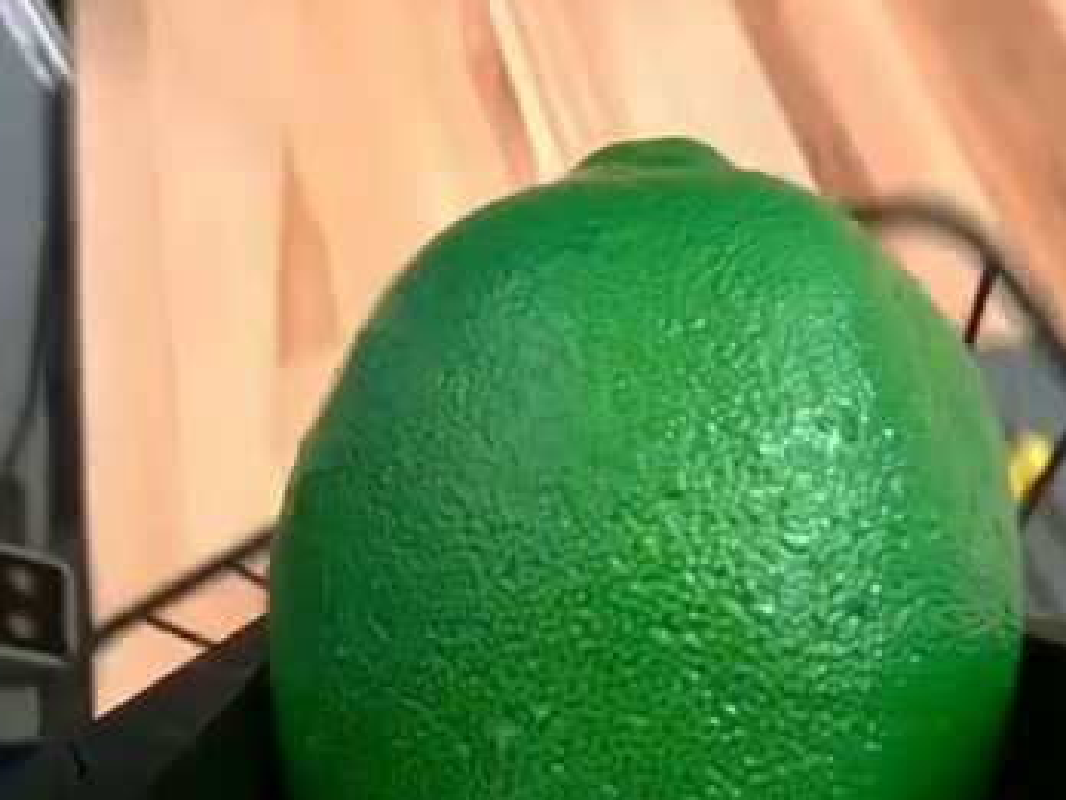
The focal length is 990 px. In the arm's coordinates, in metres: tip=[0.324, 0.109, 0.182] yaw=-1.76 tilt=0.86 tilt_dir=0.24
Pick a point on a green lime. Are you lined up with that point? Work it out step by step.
Green lime: pixel (650, 583)
Spot straight below the gripper: (605, 646)
Gap right in the image ≈ 0.016 m
Gap up in the image ≈ -0.005 m (as if seen from straight overhead; perspective puts the point's pixel above the landing spot)
Image right, in the arm's axes = (cos(yaw), sin(yaw)) = (cos(-1.76), sin(-1.76)) = (-0.188, -0.982)
Image up, in the arm's axes = (-sin(yaw), cos(yaw)) = (0.982, -0.188)
Move = gap right · image right + gap up · image up = 0.016 · (-0.188, -0.982) + (-0.005) · (0.982, -0.188) = (-0.008, -0.015) m
Goal = tip + move = (0.324, 0.109) + (-0.008, -0.015) = (0.316, 0.094) m
Length of the move = √((-0.008)² + (-0.015)²) = 0.017 m
Lined up (within 0.02 m)? 0.017 < 0.02, so yes
